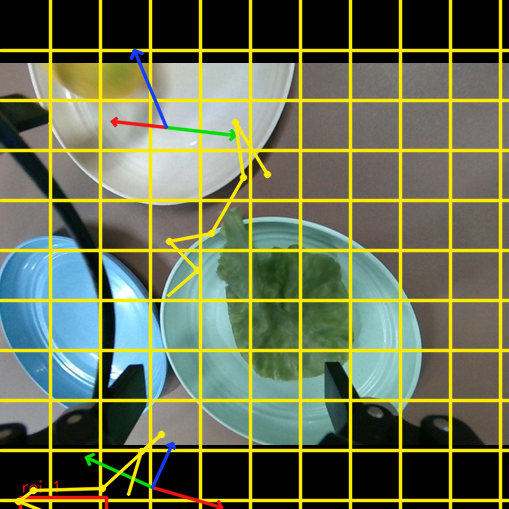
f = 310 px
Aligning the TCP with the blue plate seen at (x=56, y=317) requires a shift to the left.
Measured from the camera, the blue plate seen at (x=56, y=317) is 0.322 meters away.
